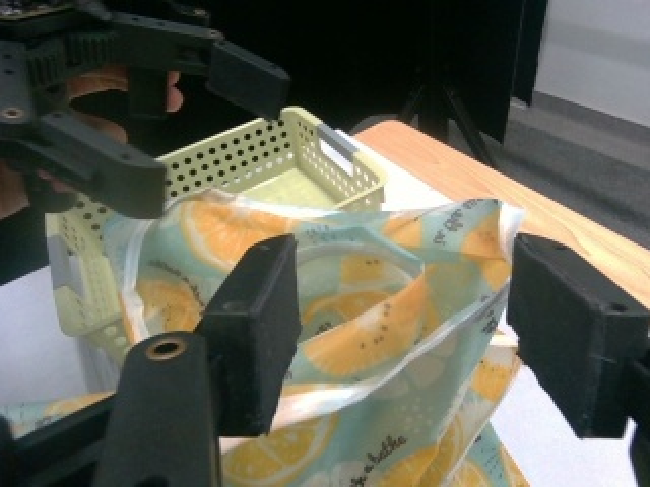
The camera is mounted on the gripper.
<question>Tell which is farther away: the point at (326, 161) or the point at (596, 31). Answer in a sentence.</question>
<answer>The point at (596, 31) is deeper.</answer>
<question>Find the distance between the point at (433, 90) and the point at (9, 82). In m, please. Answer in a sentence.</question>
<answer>I get 1.53m.</answer>
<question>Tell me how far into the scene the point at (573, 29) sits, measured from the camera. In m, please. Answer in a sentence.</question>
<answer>The camera is 1.53m from the point at (573, 29).</answer>
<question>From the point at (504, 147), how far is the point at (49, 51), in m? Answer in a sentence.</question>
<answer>It's about 1.71m.</answer>
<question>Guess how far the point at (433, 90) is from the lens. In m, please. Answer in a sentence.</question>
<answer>It's about 1.52m away.</answer>
